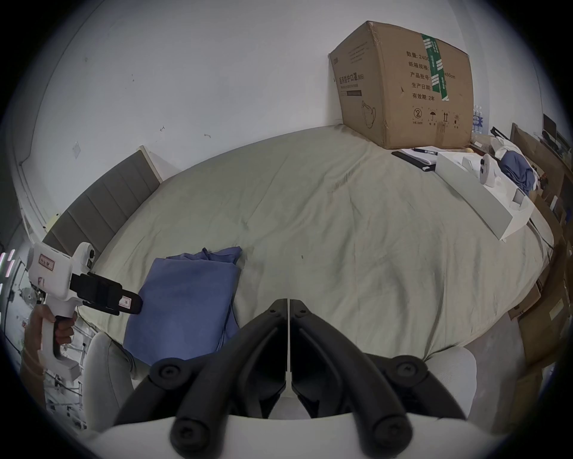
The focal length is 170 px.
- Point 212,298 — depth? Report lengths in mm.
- The depth is 228 mm.
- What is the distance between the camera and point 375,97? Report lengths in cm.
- Around 44.3 cm.
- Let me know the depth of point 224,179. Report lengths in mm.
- Close to 621 mm.
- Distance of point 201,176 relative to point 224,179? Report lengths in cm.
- 26.1 cm
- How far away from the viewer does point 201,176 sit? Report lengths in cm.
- Point 201,176 sits about 77.6 cm away.
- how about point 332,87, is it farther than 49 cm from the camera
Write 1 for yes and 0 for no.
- 1
